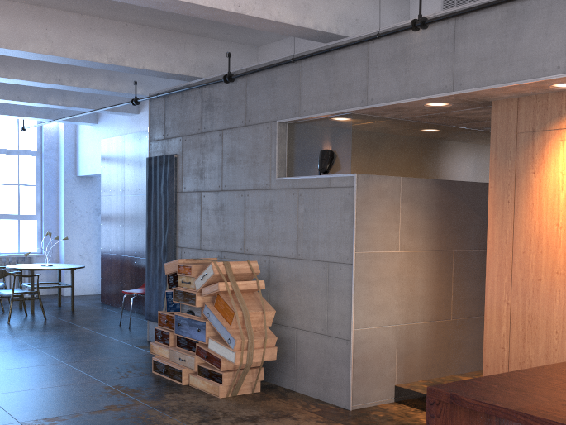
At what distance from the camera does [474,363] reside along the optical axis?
749 cm

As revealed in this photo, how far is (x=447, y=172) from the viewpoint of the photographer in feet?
24.6

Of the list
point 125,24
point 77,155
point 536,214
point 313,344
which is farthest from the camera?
point 77,155

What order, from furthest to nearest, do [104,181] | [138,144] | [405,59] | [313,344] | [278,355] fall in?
[104,181], [138,144], [278,355], [313,344], [405,59]

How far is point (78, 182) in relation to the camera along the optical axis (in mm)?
15640

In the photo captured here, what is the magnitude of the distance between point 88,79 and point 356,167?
5158 millimetres

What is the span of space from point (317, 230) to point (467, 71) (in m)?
2.19

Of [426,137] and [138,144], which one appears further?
[138,144]

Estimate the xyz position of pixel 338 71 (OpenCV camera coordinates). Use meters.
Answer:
(0.51, -1.28, 6.77)

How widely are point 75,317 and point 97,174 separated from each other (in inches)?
131

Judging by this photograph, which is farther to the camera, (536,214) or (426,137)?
(426,137)

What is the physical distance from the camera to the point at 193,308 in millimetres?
7553

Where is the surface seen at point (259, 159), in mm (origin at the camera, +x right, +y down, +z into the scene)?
(-251, -553, 7860)

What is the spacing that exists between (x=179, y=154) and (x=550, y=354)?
552cm

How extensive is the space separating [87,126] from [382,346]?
10034 mm

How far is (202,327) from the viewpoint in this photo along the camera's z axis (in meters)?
7.31

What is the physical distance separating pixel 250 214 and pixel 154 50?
8.24 ft

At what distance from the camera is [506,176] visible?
5.76 m

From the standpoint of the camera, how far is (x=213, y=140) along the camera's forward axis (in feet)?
28.5

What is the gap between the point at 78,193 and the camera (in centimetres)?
1563

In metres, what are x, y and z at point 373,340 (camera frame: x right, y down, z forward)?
(0.83, 1.18, 6.68)

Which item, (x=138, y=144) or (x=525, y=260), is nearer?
(x=525, y=260)

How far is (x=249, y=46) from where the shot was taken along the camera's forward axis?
977 cm
